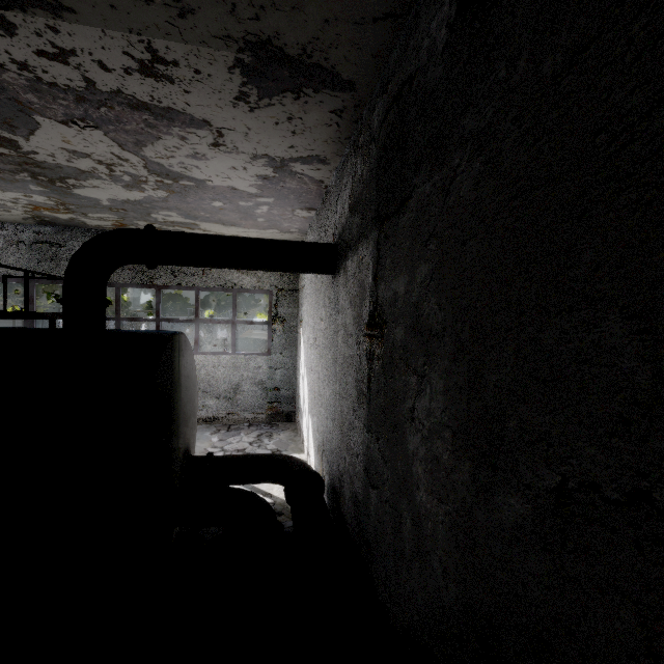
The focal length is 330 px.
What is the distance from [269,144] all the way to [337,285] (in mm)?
2607

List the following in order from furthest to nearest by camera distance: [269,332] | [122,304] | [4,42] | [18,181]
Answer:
1. [122,304]
2. [269,332]
3. [18,181]
4. [4,42]

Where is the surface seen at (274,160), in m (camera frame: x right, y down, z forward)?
(-1.05, -3.15, 6.08)

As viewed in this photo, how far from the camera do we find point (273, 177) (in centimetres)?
684

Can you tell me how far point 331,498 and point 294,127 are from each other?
6.28 m

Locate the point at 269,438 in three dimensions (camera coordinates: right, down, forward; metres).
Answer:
(-2.10, 3.56, 11.12)

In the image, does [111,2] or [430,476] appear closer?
[430,476]

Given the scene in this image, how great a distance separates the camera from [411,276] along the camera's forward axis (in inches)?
117

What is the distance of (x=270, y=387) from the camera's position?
12781 millimetres

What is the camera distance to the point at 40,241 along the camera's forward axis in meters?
11.1

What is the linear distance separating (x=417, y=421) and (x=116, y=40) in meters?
4.95

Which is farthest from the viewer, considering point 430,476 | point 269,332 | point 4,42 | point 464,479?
point 269,332

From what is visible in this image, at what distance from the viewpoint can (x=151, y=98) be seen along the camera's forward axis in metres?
4.45

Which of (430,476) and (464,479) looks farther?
(430,476)

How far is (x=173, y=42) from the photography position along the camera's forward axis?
3.53 meters

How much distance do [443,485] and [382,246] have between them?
8.14 feet

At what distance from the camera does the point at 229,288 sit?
12.4 m

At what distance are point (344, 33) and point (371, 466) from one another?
4.65 meters

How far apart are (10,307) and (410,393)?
60883mm

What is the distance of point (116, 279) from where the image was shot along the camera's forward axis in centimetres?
1158

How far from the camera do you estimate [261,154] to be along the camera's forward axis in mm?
5867

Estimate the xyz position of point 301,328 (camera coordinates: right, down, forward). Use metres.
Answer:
(-1.08, -0.13, 11.67)

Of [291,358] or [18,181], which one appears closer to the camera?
[18,181]
